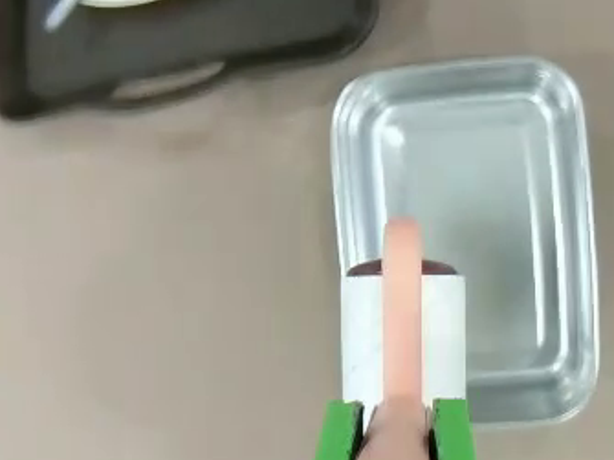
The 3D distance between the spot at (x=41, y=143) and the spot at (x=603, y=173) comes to 37.2 cm.
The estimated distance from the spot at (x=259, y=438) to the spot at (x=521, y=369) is 17.2 cm.
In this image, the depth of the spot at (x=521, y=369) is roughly 36.2 cm.
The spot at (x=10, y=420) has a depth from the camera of 47.7 cm.
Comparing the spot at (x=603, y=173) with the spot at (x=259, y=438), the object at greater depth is the spot at (x=259, y=438).
